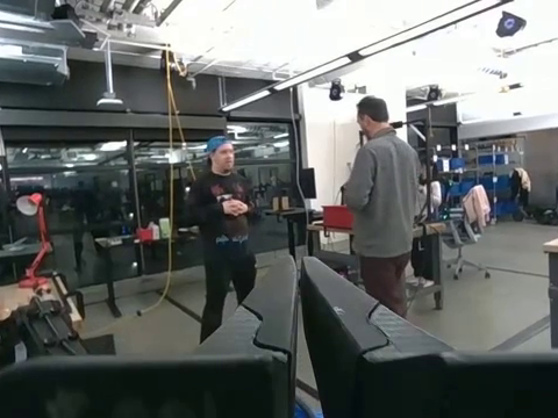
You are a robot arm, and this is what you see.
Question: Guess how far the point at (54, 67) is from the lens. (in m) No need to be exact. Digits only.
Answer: 4.0

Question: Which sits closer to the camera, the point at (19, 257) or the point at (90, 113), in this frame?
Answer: point at (19, 257)

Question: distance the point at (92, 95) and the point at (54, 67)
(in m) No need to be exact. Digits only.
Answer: 0.8

